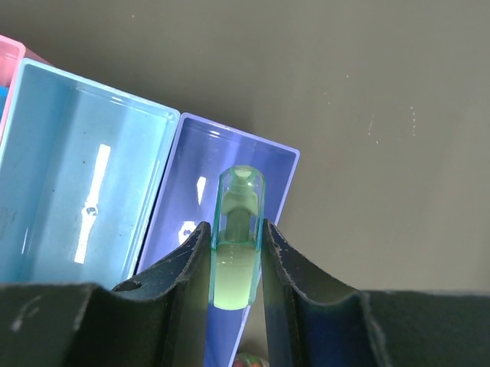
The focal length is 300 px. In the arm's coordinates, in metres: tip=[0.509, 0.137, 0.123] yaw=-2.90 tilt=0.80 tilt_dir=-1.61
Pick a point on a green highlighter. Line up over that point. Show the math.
Green highlighter: at (238, 200)
Going straight down, the gripper lands at: (237, 226)
Gap right in the image ≈ -0.002 m
Gap up in the image ≈ 0.015 m
Image right, in the arm's axes = (cos(yaw), sin(yaw)) = (cos(-2.90), sin(-2.90)) = (-0.971, -0.239)
Image up, in the arm's axes = (-sin(yaw), cos(yaw)) = (0.239, -0.971)
Move = gap right * image right + gap up * image up = -0.002 * (-0.971, -0.239) + 0.015 * (0.239, -0.971) = (0.006, -0.014) m
New position = tip + move = (0.509, 0.137) + (0.006, -0.014) = (0.515, 0.123) m
Distance to move = sqrt(0.006^2 + (-0.014)^2) = 0.015 m
Already lined up (within 0.02 m)? 0.015 < 0.02, so yes
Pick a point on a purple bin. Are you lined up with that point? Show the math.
Purple bin: at (192, 164)
Going straight down, the gripper lands at: (237, 226)
Gap right in the image ≈ -0.011 m
Gap up in the image ≈ 0.028 m
Image right, in the arm's axes = (cos(yaw), sin(yaw)) = (cos(-2.90), sin(-2.90)) = (-0.971, -0.239)
Image up, in the arm's axes = (-sin(yaw), cos(yaw)) = (0.239, -0.971)
Move = gap right * image right + gap up * image up = -0.011 * (-0.971, -0.239) + 0.028 * (0.239, -0.971) = (0.017, -0.025) m
New position = tip + move = (0.509, 0.137) + (0.017, -0.025) = (0.526, 0.112) m
Distance to move = sqrt(0.017^2 + (-0.025)^2) = 0.030 m
Lined up (within 0.02 m)? 0.030 >= 0.02, so no
